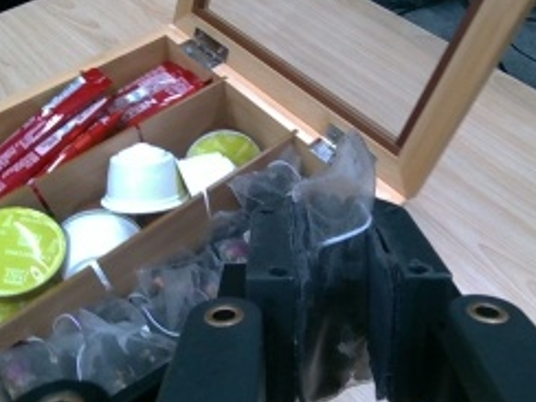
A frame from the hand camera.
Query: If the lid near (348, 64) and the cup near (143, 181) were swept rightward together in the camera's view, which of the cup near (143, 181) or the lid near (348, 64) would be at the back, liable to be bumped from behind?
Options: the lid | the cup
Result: the cup
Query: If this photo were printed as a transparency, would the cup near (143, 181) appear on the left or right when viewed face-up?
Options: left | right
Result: left
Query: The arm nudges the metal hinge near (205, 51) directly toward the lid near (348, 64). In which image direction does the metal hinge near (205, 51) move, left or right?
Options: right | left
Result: right
